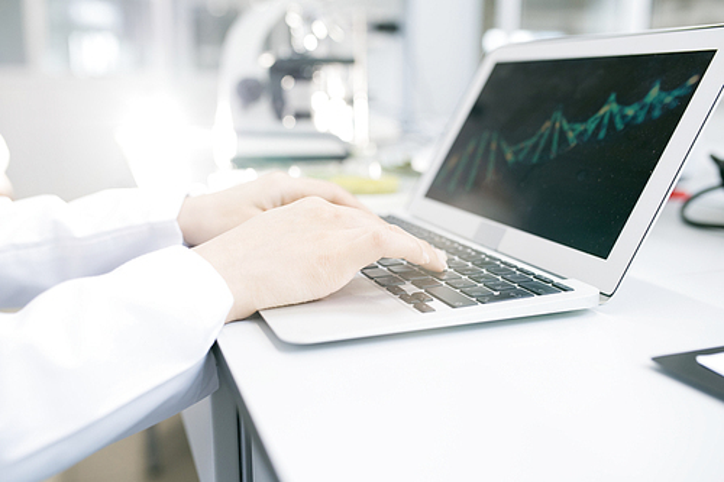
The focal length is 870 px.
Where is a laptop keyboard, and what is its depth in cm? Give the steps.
Position in the image: (458, 278)
Edges: (364, 268), (571, 288)
Size in pixels = sqrt((571 - 364)^2 + (288 - 268)^2) = 208 px
Real size ≈ 14.5 cm
Distance from the camera = focal length * real size / size in pixels = 870 * 14.5 / 208 = 60.6 cm
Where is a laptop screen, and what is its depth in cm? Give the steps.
Position in the image: (568, 144)
Edges: (440, 201), (713, 57)
Size in pixels = sqrt((713 - 440)^2 + (201 - 57)^2) = 309 px
Real size ≈ 24.9 cm
Distance from the camera = focal length * real size / size in pixels = 870 * 24.9 / 309 = 70.1 cm
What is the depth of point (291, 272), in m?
0.566
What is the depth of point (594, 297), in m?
0.583
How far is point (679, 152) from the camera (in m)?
0.601
